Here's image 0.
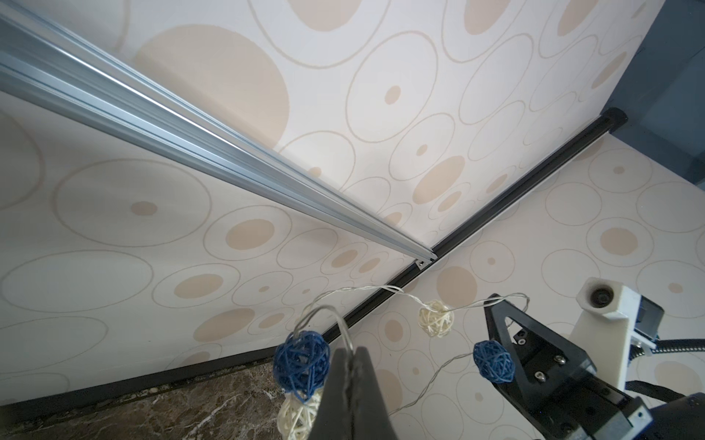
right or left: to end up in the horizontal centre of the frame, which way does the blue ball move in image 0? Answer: Left
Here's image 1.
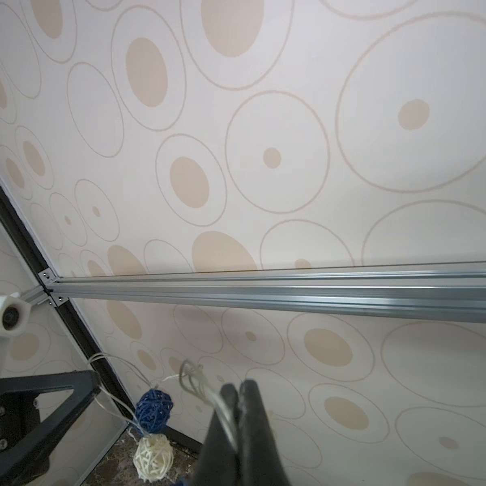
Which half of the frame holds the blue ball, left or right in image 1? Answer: Left
